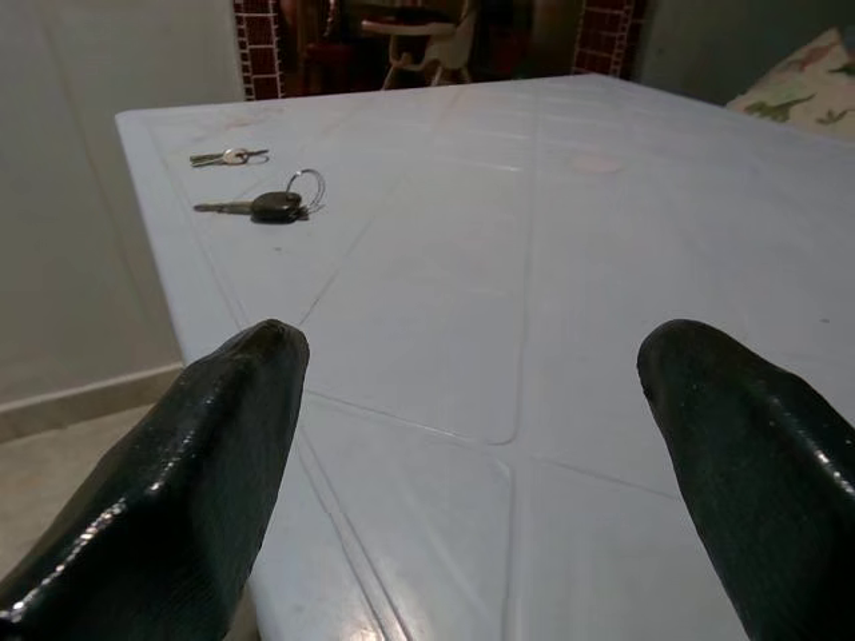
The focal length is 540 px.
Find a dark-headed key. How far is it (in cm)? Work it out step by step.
Position in the image: (274, 207)
Edge pixels: (194, 207), (303, 207)
Apparent size = 303 − 194 = 109 px
Real size ≈ 8.1 cm
Distance from the camera = focal length × real size / apparent size = 540 × 8.1 / 109 = 40.1 cm
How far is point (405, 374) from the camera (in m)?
0.240
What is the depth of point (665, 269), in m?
0.338
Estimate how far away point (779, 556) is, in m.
0.066
